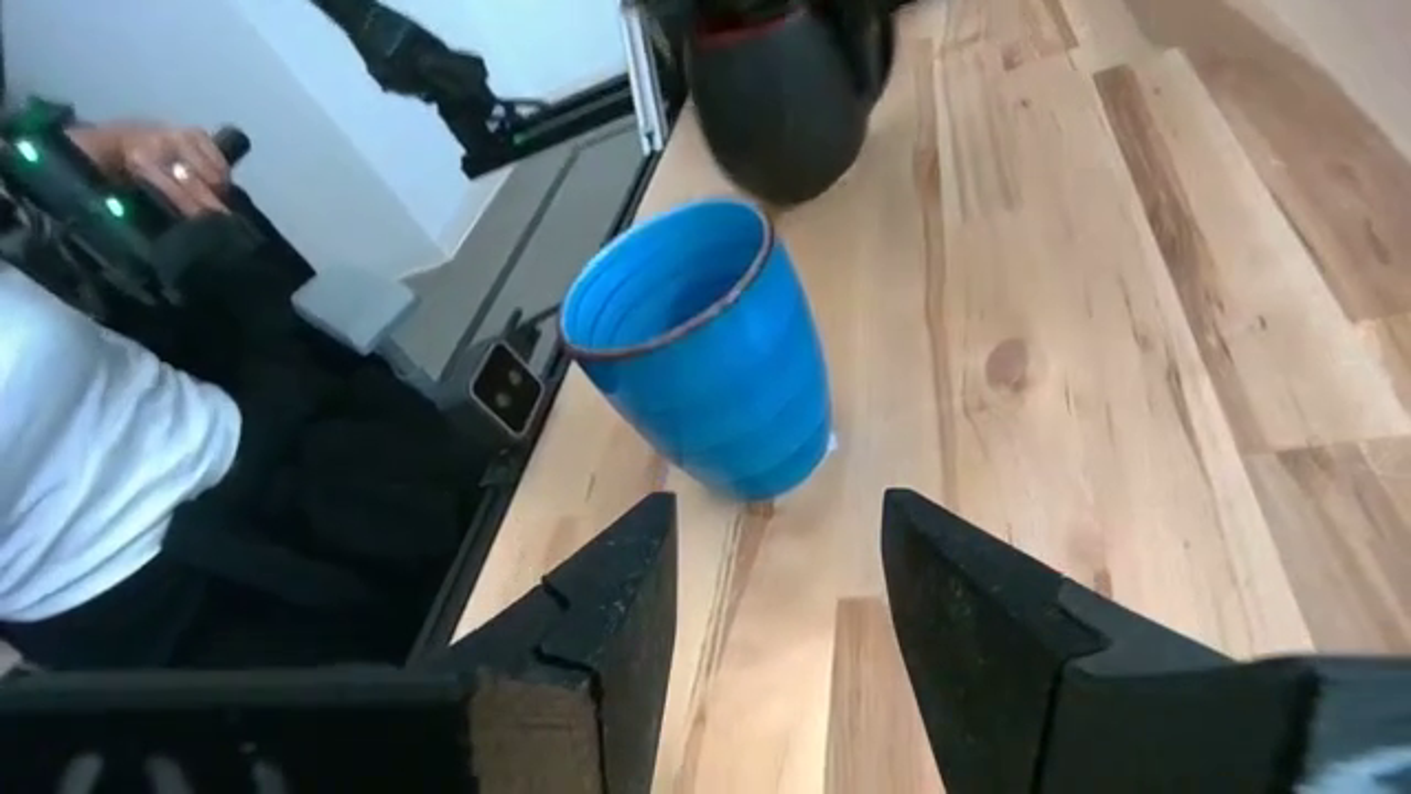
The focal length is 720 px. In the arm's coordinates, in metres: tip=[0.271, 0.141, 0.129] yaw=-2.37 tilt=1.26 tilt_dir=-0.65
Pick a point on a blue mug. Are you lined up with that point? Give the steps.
Blue mug: pixel (706, 353)
Spot straight below the gripper: below the picture
Offset right in the picture ≈ -0.036 m
Offset up in the picture ≈ 0.118 m
Picture right, in the arm's axes = (cos(yaw), sin(yaw)) = (cos(-2.37), sin(-2.37)) = (-0.717, -0.697)
Picture up, in the arm's axes = (-sin(yaw), cos(yaw)) = (0.697, -0.717)
Move = offset right · picture right + offset up · picture up = -0.036 · (-0.717, -0.697) + 0.118 · (0.697, -0.717) = (0.108, -0.060) m
Goal = tip + move = (0.271, 0.141) + (0.108, -0.060) = (0.379, 0.081) m
Distance to move = √(0.108² + (-0.060)²) = 0.124 m
Lined up (within 0.02 m)? 0.124 ≥ 0.02, so no
